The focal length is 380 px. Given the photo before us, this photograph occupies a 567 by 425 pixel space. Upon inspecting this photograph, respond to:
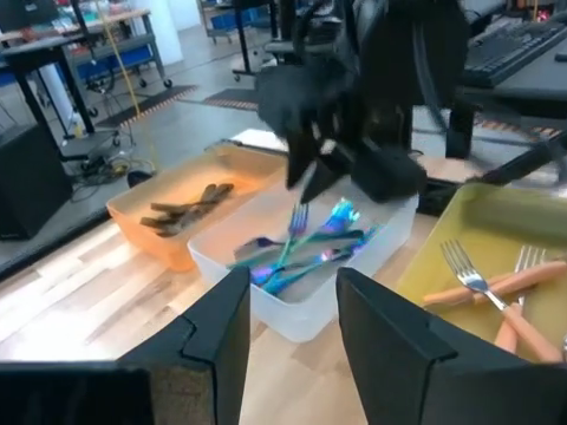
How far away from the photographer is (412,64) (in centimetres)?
22.7

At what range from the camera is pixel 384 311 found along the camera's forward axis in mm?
78

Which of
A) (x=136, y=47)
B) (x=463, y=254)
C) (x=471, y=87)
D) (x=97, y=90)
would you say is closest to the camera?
(x=463, y=254)

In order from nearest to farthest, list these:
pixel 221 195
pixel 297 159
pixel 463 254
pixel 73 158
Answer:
pixel 297 159 → pixel 463 254 → pixel 221 195 → pixel 73 158

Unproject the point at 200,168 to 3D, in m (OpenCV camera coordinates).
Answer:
(-0.156, -0.083, 0.708)

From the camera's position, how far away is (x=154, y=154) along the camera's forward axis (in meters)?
3.130

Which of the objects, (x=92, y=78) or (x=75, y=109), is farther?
(x=92, y=78)

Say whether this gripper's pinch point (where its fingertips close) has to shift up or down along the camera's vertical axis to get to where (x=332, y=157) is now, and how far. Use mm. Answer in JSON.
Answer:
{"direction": "up", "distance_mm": 67}

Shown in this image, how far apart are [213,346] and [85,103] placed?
4.028 meters

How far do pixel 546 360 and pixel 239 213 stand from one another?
361 millimetres

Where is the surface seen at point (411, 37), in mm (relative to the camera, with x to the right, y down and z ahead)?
(72, -99, 220)

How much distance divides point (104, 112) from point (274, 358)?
441.6cm

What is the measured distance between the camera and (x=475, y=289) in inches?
15.80

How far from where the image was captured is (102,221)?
668 mm

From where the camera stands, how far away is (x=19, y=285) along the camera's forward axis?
0.545 m

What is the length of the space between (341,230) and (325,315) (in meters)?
0.164

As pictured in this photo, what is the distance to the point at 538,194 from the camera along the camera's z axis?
466 millimetres

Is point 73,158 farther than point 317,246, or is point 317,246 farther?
point 73,158

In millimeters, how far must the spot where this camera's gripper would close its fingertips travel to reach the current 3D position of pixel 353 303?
23

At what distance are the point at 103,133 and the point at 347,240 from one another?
3.553 m

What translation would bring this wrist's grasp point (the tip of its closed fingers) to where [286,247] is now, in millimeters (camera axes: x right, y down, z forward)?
(0, 27, 411)

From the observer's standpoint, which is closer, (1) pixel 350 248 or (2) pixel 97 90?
(1) pixel 350 248

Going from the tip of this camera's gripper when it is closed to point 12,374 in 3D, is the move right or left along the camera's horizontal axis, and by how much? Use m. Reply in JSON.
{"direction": "left", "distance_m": 0.028}

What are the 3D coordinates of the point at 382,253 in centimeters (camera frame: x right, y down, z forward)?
(11.7, 4.9, 46.7)

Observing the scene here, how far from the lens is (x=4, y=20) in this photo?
248.5cm

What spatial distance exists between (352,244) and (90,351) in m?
0.346

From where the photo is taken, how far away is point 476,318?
39.3cm
